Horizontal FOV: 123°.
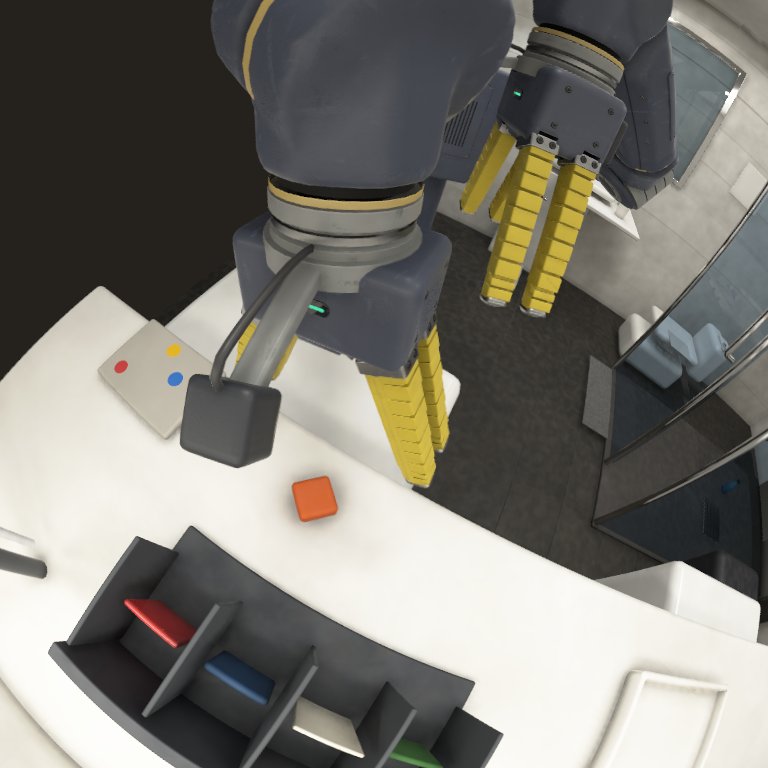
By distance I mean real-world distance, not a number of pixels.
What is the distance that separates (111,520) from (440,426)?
1.477ft

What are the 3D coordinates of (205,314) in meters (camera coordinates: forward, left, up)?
(0.669, 0.371, 0.145)

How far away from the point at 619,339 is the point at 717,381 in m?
1.381

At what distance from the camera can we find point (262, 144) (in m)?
0.098

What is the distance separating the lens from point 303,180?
9.9 cm

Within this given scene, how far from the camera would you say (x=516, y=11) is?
1280 mm

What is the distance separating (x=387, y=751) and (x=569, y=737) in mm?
346

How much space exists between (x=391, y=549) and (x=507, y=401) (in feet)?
4.963

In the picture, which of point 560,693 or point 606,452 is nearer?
point 560,693

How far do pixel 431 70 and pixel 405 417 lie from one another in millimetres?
153

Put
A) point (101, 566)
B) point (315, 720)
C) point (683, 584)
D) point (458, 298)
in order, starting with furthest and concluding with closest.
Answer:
point (458, 298), point (683, 584), point (101, 566), point (315, 720)

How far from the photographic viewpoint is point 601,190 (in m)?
1.665

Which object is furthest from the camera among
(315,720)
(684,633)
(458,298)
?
(458,298)

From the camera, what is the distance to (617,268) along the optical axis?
2.306m

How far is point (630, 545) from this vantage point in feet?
4.661

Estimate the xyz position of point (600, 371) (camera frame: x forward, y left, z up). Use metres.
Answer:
(2.047, -1.423, 0.082)

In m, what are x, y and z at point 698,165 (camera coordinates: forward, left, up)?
(1.401, -2.123, 1.475)

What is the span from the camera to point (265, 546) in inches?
15.57

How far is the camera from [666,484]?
1672 mm

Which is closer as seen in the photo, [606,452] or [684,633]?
[684,633]

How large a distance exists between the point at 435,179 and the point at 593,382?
174.6 cm

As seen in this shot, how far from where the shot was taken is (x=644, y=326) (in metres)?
2.132

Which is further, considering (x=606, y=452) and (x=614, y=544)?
(x=606, y=452)
